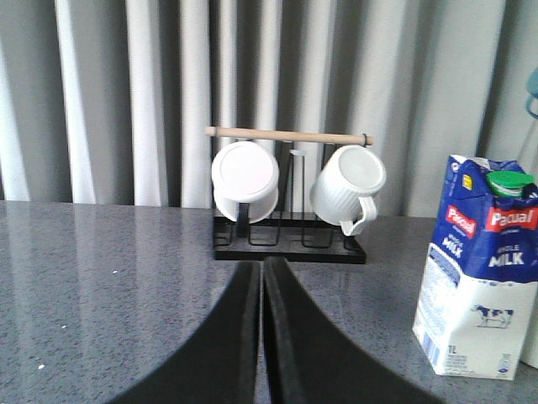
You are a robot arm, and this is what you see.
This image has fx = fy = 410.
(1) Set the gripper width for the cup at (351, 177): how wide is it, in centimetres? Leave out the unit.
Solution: 8.5
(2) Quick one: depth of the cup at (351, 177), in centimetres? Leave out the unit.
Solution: 53.4
